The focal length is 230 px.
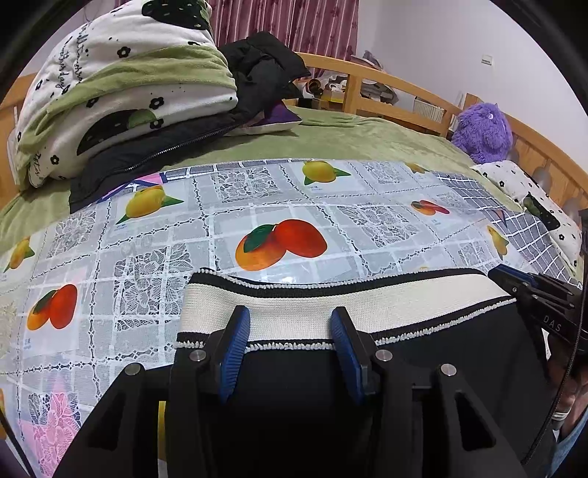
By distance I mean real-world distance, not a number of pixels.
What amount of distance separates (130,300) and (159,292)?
28mm

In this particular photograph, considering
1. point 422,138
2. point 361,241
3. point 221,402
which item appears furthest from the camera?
point 422,138

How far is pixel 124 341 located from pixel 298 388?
4.98 inches

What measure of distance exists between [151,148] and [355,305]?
38.2 cm

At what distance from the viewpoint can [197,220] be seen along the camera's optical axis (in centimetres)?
21.7

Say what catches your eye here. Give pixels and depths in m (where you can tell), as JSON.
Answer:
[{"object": "rolled white-and-green quilt", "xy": [121, 88]}, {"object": "black jacket", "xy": [257, 74], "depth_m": 0.386}, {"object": "fruit-print plastic cloth", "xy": [287, 220], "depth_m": 0.226}, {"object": "folded black pants", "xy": [294, 396], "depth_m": 0.089}, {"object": "purple plush toy", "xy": [481, 132]}]

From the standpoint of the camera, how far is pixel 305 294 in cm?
13.3

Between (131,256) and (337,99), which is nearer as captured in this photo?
(131,256)

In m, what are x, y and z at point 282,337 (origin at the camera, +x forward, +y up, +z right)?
(0.110, -0.042, -0.004)

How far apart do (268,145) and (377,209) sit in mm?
272

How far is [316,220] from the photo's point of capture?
23.3 cm

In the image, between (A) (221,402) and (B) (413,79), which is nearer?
(A) (221,402)

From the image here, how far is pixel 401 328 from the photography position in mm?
113

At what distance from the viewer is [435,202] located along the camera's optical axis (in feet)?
1.037

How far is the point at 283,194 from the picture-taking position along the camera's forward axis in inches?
10.43

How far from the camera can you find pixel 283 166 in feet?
1.049

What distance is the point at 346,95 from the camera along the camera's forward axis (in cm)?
74.2

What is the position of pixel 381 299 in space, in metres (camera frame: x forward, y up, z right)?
(0.128, -0.027, 0.055)
